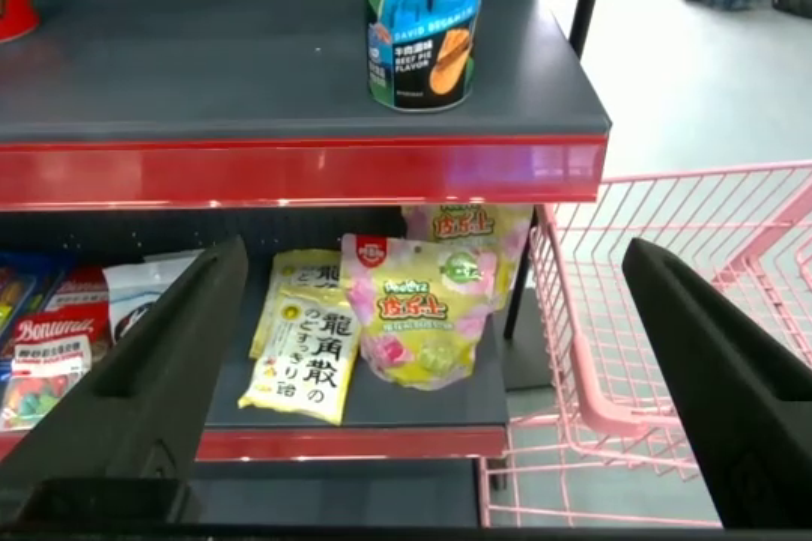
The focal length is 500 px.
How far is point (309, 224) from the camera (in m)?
0.75
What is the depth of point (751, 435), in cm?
7.8
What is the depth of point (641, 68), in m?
2.25
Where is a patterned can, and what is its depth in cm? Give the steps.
Location: (424, 51)
Edge pixels: (367, 55), (471, 55)
Apparent size = 471 - 367 = 104 px
Real size ~ 6.0 cm
Depth = focal length * real size / apparent size = 500 * 6.0 / 104 = 28.8 cm
